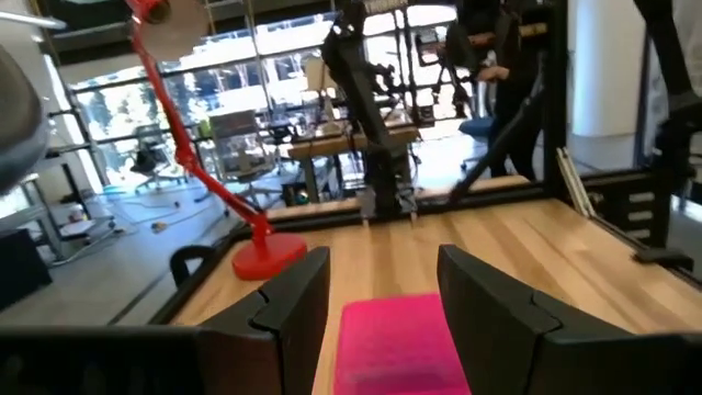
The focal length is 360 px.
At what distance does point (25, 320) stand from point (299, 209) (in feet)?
8.573

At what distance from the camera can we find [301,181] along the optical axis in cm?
291.1

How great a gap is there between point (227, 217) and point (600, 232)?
3.620 metres

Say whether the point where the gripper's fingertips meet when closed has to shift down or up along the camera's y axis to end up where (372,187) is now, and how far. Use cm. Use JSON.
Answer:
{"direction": "up", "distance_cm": 5.1}

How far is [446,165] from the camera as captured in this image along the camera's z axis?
344.9 centimetres

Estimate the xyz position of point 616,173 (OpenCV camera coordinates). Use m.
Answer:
(0.590, -0.061, 0.787)

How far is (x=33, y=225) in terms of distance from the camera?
10.794 ft

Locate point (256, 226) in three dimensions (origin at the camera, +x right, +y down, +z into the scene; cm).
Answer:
(-19.0, 5.0, 69.5)

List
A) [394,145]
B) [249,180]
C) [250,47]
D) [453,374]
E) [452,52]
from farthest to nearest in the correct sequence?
[250,47], [249,180], [394,145], [452,52], [453,374]

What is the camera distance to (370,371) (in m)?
0.315

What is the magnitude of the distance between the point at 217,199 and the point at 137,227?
3.022 ft

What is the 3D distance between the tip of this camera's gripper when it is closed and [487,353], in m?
0.041

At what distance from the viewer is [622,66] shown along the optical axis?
3623 millimetres

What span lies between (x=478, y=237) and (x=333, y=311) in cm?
31.2

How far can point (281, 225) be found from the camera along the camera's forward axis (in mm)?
842

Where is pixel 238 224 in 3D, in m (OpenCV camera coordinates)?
(-0.275, 0.056, 0.852)

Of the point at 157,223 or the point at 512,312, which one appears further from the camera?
the point at 157,223

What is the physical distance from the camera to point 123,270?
2896 millimetres

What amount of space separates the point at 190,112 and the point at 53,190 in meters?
1.689

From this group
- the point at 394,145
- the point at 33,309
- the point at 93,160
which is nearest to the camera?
the point at 394,145

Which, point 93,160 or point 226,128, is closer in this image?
point 226,128

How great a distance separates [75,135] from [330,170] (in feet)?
11.423

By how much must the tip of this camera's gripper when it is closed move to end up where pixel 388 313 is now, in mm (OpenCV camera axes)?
(29, 104, 282)

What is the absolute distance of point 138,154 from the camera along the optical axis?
4.846 meters

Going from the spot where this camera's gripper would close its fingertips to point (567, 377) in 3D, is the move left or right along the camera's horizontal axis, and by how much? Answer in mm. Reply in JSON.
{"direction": "right", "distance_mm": 21}

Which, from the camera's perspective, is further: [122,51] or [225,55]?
[122,51]

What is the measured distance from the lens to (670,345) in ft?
0.119
